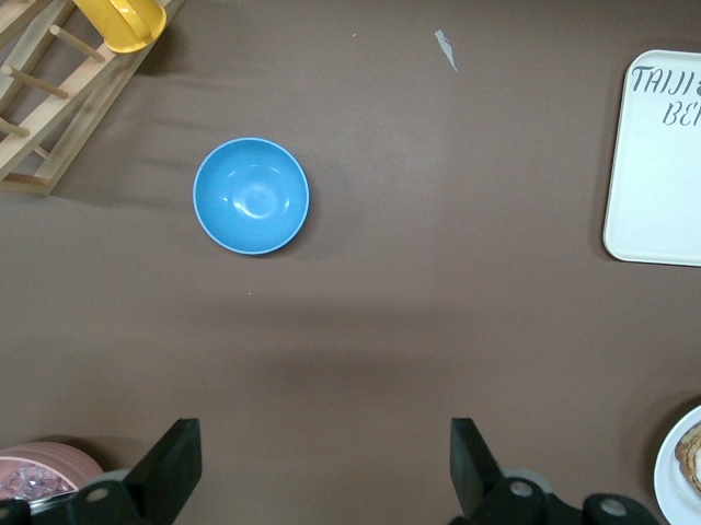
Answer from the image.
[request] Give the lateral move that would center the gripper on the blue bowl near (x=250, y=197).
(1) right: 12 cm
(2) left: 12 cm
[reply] 2
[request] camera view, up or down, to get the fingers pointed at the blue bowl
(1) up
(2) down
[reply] 1
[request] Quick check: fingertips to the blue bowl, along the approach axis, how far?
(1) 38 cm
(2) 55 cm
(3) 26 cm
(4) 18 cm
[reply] 1
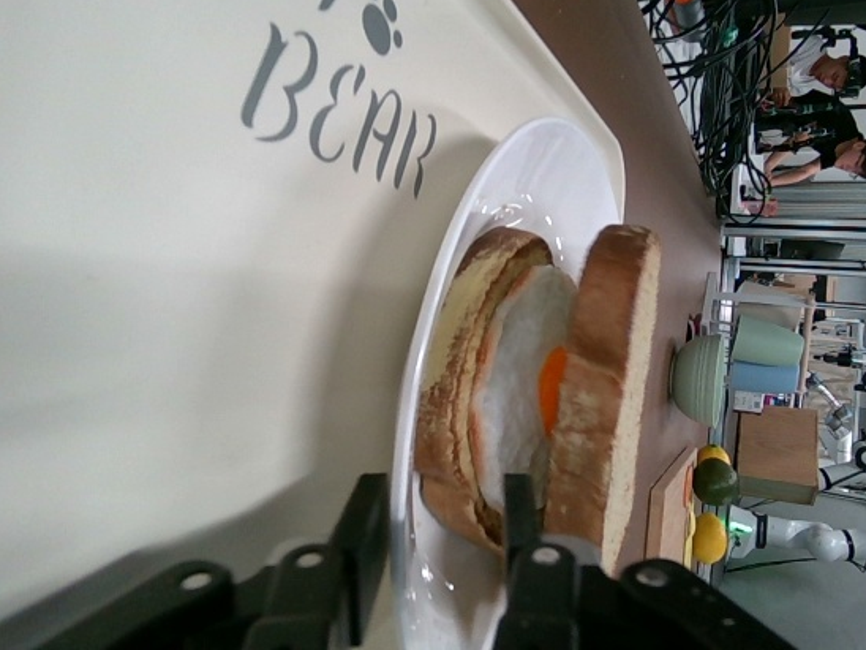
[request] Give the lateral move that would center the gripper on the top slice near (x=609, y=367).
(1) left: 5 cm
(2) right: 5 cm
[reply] 2
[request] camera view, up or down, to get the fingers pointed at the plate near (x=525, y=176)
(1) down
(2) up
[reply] 2
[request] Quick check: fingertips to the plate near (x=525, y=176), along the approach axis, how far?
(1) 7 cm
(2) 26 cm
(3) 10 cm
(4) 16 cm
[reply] 1
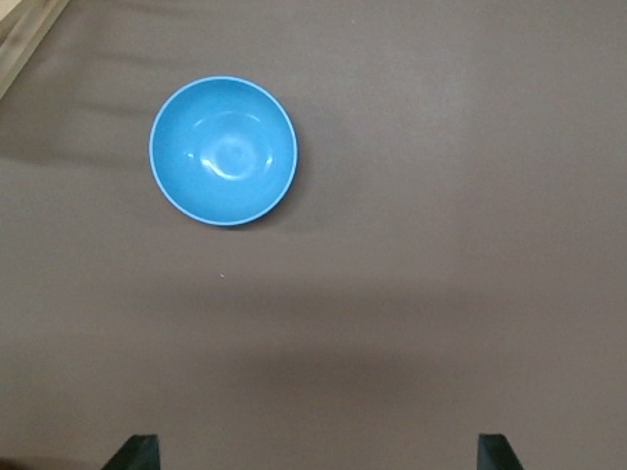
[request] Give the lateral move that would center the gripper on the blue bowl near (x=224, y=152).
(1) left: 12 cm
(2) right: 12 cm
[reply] 1
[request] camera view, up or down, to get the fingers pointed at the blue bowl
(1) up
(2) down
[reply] 1
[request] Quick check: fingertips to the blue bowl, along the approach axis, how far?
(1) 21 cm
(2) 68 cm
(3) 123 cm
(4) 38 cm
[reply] 4
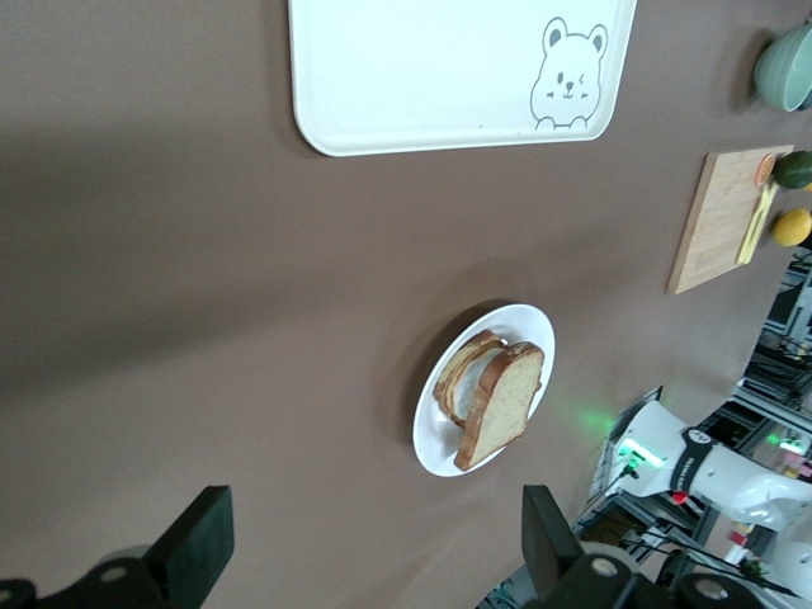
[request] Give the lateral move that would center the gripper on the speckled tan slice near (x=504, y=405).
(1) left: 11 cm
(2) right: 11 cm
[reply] 2
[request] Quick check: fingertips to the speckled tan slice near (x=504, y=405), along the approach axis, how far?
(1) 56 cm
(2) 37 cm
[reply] 2
